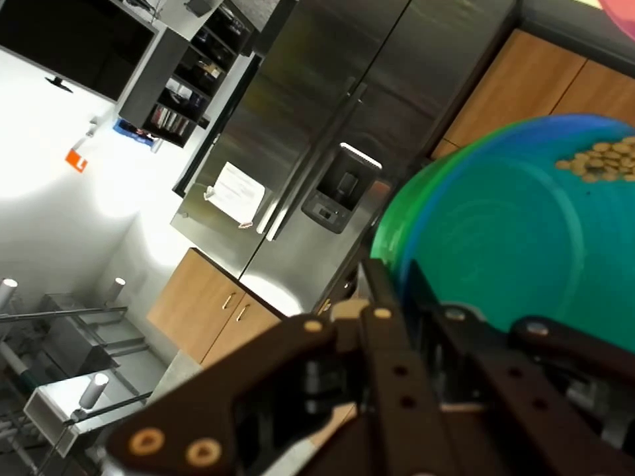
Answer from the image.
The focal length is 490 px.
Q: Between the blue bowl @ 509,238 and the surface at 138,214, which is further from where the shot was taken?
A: the surface at 138,214
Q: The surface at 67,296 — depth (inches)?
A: 176.5 inches
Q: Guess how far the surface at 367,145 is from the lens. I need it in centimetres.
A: 235.5 centimetres
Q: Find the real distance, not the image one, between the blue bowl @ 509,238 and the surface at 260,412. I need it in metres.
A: 0.154 metres
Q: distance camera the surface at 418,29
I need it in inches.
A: 86.9 inches
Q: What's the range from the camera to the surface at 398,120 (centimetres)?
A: 229.9 centimetres
